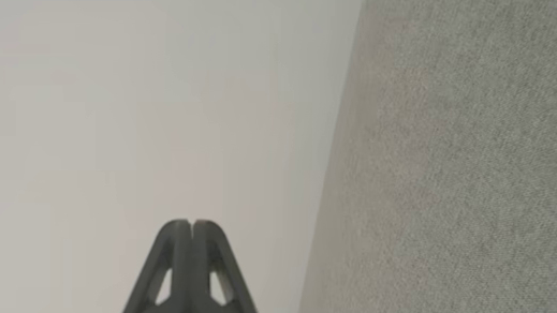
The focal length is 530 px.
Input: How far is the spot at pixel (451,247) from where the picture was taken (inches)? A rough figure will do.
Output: 10in
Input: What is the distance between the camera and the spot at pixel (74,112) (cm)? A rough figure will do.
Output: 61cm
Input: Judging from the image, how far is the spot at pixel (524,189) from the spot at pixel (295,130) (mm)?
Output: 480mm
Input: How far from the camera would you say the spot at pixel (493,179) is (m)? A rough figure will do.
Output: 0.23m
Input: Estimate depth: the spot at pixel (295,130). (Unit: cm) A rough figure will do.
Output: 68cm
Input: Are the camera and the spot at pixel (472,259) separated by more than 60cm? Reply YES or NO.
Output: NO
